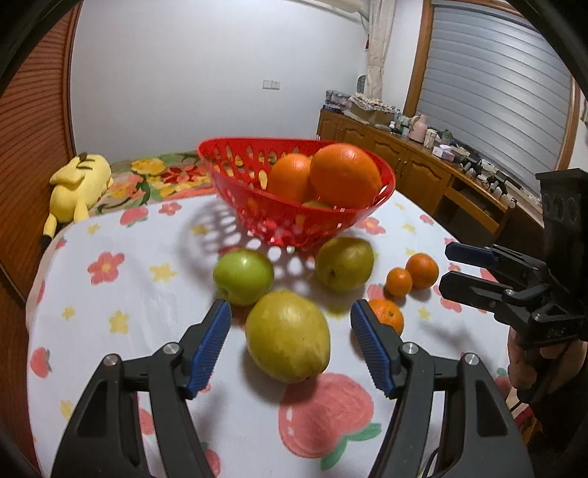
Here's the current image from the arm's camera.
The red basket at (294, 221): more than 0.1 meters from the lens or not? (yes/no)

Yes

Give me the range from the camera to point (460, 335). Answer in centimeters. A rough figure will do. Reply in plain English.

The depth of point (460, 335) is 20 centimeters.

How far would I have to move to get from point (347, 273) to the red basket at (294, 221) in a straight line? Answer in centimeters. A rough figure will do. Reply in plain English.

Point (347, 273) and the red basket at (294, 221) sit about 7 centimeters from each other.

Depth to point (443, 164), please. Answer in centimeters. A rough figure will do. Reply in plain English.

The depth of point (443, 164) is 110 centimeters.

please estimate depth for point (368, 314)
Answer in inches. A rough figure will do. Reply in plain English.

From the viewpoint of this photo, point (368, 314) is 4 inches away.

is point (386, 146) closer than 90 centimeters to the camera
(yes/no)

No

